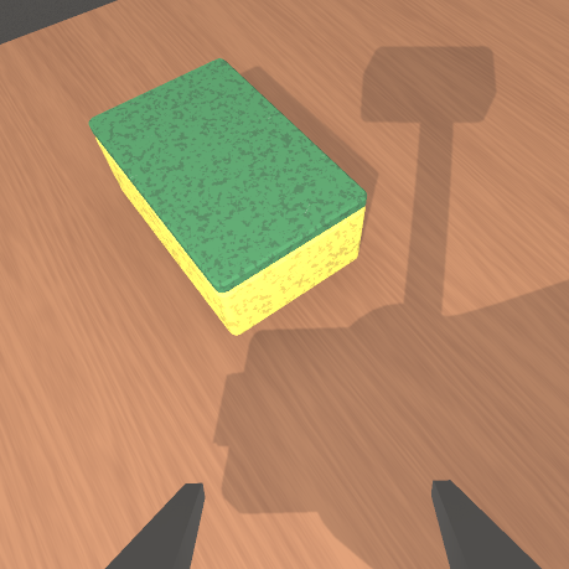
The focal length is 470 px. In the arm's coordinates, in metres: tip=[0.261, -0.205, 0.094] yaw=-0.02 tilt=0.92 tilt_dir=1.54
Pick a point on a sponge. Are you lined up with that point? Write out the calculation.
Sponge: at (233, 191)
Where the gripper would land if it went straight down: (316, 502)
Offset right in the image ≈ -0.029 m
Offset up in the image ≈ 0.106 m
Image right, in the arm's axes = (cos(yaw), sin(yaw)) = (cos(-0.02), sin(-0.02)) = (1.000, -0.020)
Image up, in the arm's axes = (-sin(yaw), cos(yaw)) = (0.020, 1.000)
Move = offset right * image right + offset up * image up = -0.029 * (1.000, -0.020) + 0.106 * (0.020, 1.000) = (-0.027, 0.107) m
Goal = tip + move = (0.261, -0.205) + (-0.027, 0.107) = (0.234, -0.098) m
Length of the move = sqrt((-0.027)^2 + 0.107^2) = 0.110 m
Lined up (within 0.02 m)? 0.110 >= 0.02, so no
